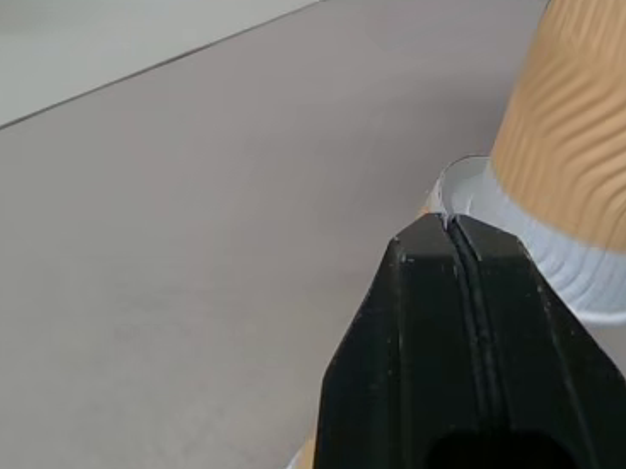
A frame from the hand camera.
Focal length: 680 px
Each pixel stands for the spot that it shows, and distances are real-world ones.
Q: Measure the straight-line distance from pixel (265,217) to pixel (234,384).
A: The direct distance between pixel (265,217) and pixel (234,384) works out to 8.6 centimeters.
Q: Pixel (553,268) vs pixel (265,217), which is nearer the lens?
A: For pixel (553,268) versus pixel (265,217), closer to the camera is pixel (553,268).
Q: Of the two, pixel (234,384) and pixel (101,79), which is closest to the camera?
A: Between pixel (234,384) and pixel (101,79), the lens is nearest to pixel (234,384).
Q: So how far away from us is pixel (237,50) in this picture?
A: The camera is separated from pixel (237,50) by 39.9 centimeters.
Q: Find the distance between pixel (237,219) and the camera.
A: Relative to the camera, pixel (237,219) sits at a depth of 30.5 centimeters.
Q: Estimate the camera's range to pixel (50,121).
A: Pixel (50,121) is at a depth of 33.1 centimeters.
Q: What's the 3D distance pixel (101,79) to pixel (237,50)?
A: The distance from pixel (101,79) to pixel (237,50) is 8.1 centimeters.
